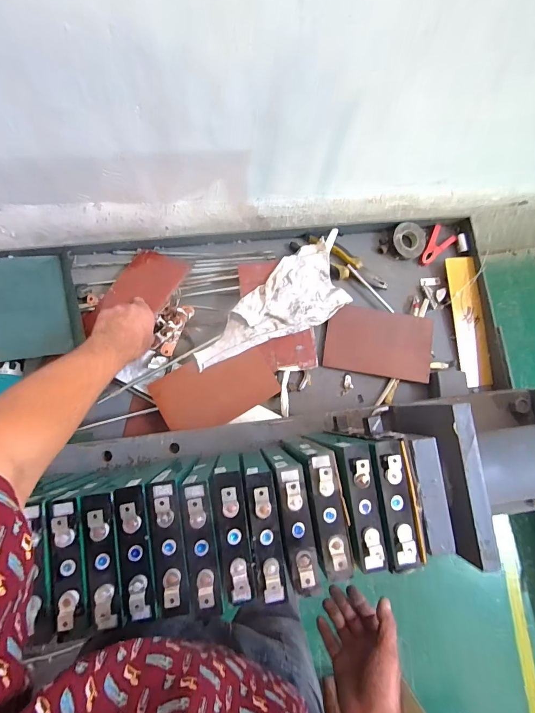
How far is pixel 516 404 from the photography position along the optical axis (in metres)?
0.611

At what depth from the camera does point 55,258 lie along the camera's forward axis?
2.242 feet

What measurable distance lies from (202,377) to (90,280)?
12.36 inches

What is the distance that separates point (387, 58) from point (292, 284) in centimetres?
61.8

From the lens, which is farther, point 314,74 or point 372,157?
point 372,157

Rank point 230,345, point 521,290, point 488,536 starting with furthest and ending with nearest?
point 521,290 > point 230,345 > point 488,536

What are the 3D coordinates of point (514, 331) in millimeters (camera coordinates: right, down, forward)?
(1107, -111, 1579)

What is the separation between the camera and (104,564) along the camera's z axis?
1.178 feet

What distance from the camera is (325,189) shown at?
1270 millimetres

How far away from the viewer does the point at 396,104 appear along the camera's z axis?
3.172ft

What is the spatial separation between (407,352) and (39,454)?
0.644 meters

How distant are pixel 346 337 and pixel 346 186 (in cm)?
81.1

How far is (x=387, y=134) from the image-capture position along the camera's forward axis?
1.070 m

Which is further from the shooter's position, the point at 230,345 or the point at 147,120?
the point at 147,120

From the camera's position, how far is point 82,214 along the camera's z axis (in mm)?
1260

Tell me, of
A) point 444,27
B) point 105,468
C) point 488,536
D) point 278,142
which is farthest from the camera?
point 278,142

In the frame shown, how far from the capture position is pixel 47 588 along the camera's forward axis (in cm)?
35.1

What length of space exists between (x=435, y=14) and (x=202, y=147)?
0.617 meters

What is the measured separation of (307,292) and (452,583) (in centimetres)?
137.3

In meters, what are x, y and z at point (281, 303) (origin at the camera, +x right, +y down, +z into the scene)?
(0.028, -0.102, 0.680)

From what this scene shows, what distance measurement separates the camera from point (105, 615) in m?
0.344

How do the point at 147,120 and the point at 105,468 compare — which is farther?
the point at 147,120

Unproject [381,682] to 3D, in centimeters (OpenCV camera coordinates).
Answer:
(13.5, 38.6, 41.8)
